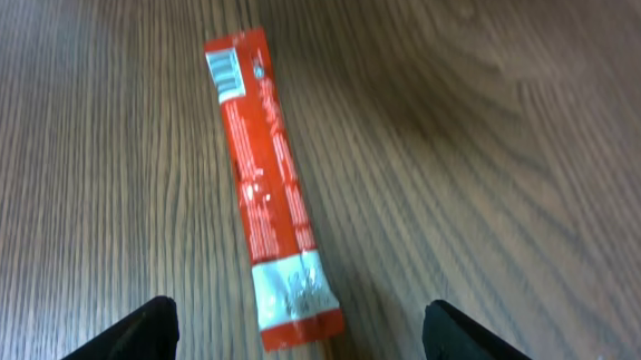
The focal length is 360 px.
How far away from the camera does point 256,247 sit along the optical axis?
154 mm

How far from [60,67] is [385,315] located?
0.714 ft

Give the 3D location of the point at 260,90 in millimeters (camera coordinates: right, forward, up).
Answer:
(-30, 182, 45)

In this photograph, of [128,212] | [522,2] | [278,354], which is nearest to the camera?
[278,354]

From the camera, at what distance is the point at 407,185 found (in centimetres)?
17.5

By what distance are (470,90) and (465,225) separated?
0.075 m

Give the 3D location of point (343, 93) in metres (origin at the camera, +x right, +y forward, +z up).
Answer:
(0.012, 0.194, 0.046)

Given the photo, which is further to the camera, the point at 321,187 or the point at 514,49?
the point at 514,49

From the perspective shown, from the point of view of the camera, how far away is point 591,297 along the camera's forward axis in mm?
158

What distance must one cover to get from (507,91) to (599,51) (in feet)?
0.200

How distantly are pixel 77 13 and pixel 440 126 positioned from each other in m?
0.223

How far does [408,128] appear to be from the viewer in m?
0.187

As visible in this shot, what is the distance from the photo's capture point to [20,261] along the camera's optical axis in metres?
0.158

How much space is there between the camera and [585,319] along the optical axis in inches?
6.10

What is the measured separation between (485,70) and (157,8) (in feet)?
0.636

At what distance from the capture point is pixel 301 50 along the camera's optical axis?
0.204 metres

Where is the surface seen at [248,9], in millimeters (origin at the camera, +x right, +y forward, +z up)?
(-43, 214, 102)

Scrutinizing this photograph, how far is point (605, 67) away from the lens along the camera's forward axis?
203mm

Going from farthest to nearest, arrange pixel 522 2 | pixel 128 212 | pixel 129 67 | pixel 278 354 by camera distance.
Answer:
pixel 522 2 > pixel 129 67 > pixel 128 212 > pixel 278 354

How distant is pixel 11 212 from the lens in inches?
6.56

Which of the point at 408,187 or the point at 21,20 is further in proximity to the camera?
the point at 21,20

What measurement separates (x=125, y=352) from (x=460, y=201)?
5.91 inches

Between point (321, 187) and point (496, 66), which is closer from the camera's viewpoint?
point (321, 187)
